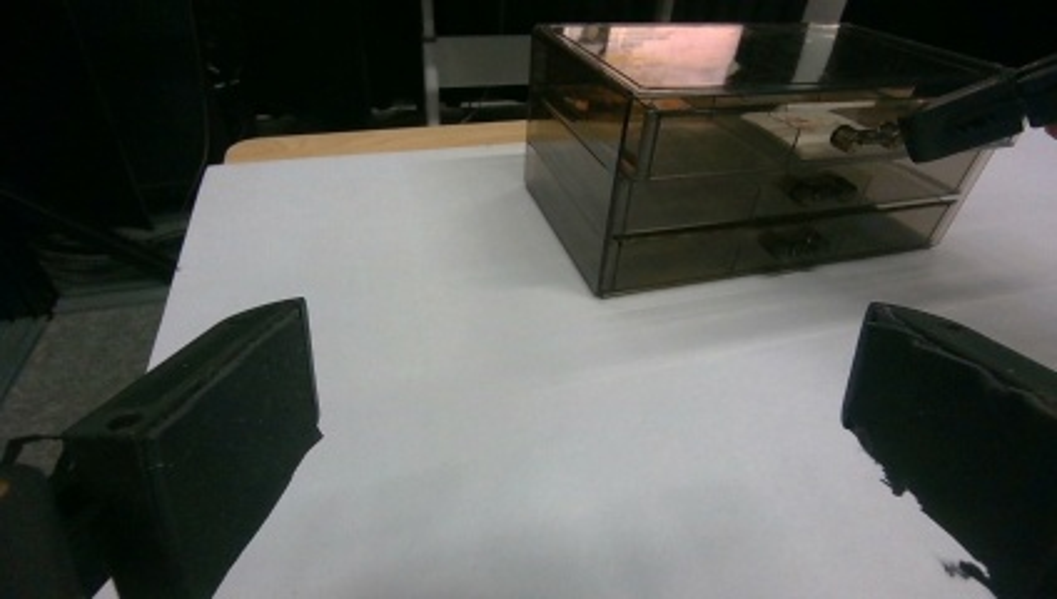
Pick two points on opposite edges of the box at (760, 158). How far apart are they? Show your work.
Physical span: about 26.6 cm
Opposite edges: (527, 161), (988, 156)
Span in the image = sqrt((988 - 527)^2 + (161 - 156)^2) = 461 px
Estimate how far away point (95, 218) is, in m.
1.199
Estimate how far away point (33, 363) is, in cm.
107.0
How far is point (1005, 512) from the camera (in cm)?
6.8
